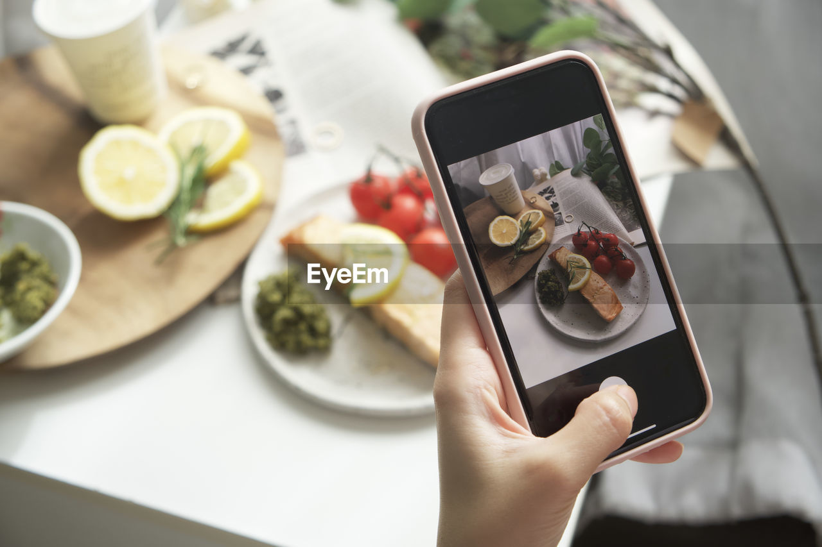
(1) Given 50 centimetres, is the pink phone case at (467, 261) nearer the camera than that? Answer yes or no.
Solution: yes
